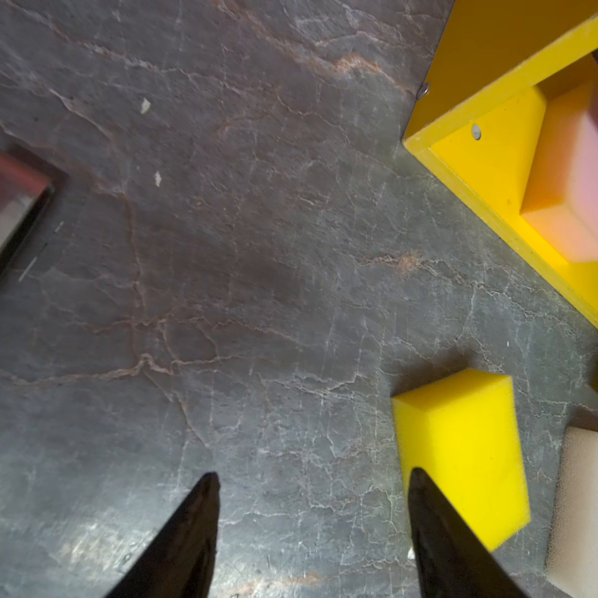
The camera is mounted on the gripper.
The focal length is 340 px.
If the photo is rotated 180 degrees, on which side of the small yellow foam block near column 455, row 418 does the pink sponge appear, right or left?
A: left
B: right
A: left
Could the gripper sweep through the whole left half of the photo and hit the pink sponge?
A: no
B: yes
A: no
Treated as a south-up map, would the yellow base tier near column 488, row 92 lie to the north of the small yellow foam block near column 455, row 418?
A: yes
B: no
B: no
